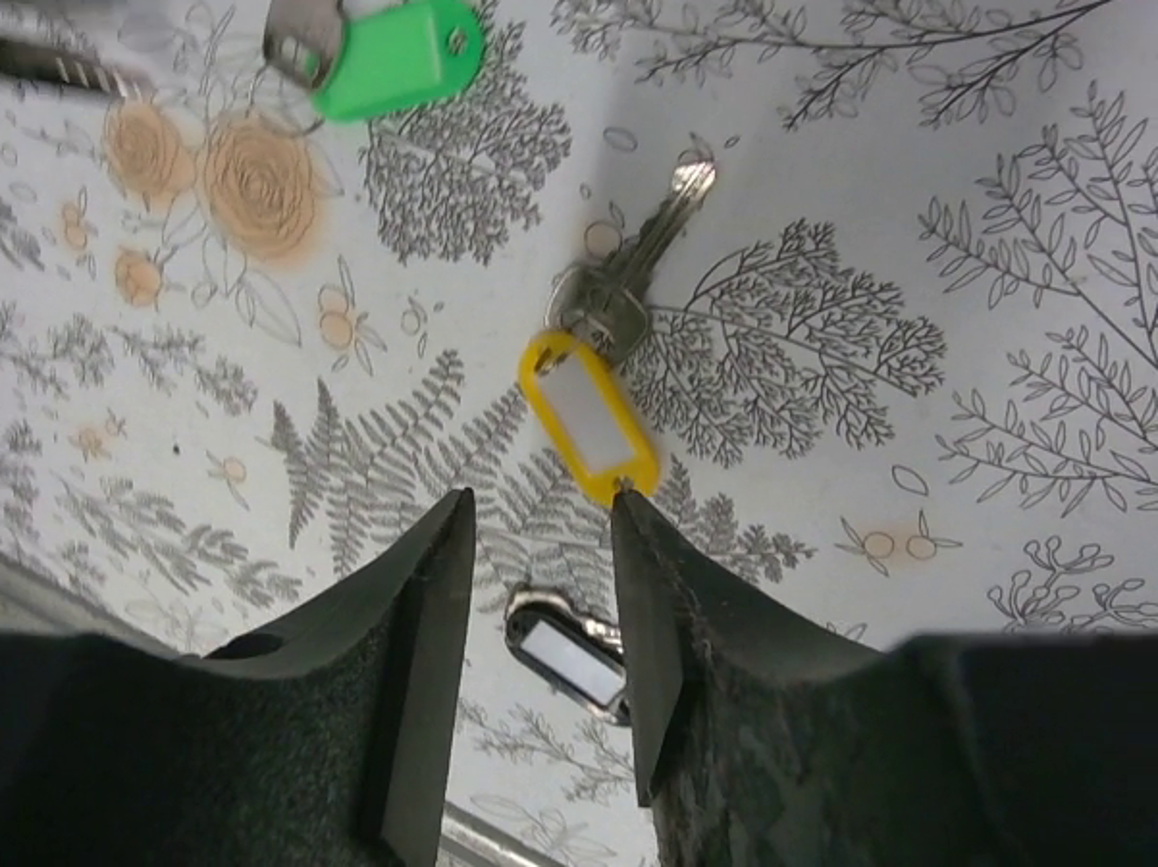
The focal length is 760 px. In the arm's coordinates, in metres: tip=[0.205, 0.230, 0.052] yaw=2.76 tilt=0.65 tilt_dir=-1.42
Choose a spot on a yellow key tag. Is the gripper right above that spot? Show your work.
Yellow key tag: at (573, 394)
Going straight down, the gripper lands at: (610, 434)
Offset right in the image ~ -0.010 m
Offset up in the image ~ 0.010 m
Image right, in the arm's axes = (cos(yaw), sin(yaw)) = (cos(2.76), sin(2.76)) = (-0.928, 0.372)
Image up, in the arm's axes = (-sin(yaw), cos(yaw)) = (-0.372, -0.928)
Move = offset right * image right + offset up * image up = -0.010 * (-0.928, 0.372) + 0.010 * (-0.372, -0.928) = (0.006, -0.013) m
Target = tip + move = (0.205, 0.230) + (0.006, -0.013) = (0.211, 0.217) m
Length of the move = sqrt(0.006**2 + (-0.013)**2) = 0.014 m
Lined up (within 0.02 m)? 0.014 < 0.02, so yes
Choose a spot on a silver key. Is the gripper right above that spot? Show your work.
Silver key: at (600, 297)
Going straight down, the gripper lands at: (610, 434)
Offset right in the image ~ -0.003 m
Offset up in the image ~ 0.034 m
Image right, in the arm's axes = (cos(yaw), sin(yaw)) = (cos(2.76), sin(2.76)) = (-0.928, 0.372)
Image up, in the arm's axes = (-sin(yaw), cos(yaw)) = (-0.372, -0.928)
Move = offset right * image right + offset up * image up = -0.003 * (-0.928, 0.372) + 0.034 * (-0.372, -0.928) = (-0.010, -0.033) m
Target = tip + move = (0.205, 0.230) + (-0.010, -0.033) = (0.195, 0.197) m
Length of the move = sqrt((-0.010)**2 + (-0.033)**2) = 0.034 m
Lined up (within 0.02 m)? 0.034 >= 0.02, so no
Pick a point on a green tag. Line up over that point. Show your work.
Green tag: at (411, 56)
Going straight down, the gripper lands at: (610, 434)
Offset right in the image ~ -0.048 m
Offset up in the image ~ 0.088 m
Image right, in the arm's axes = (cos(yaw), sin(yaw)) = (cos(2.76), sin(2.76)) = (-0.928, 0.372)
Image up, in the arm's axes = (-sin(yaw), cos(yaw)) = (-0.372, -0.928)
Move = offset right * image right + offset up * image up = -0.048 * (-0.928, 0.372) + 0.088 * (-0.372, -0.928) = (0.012, -0.100) m
Target = tip + move = (0.205, 0.230) + (0.012, -0.100) = (0.217, 0.130) m
Length of the move = sqrt(0.012**2 + (-0.100)**2) = 0.101 m
Lined up before moving (within 0.02 m)? 0.101 >= 0.02, so no
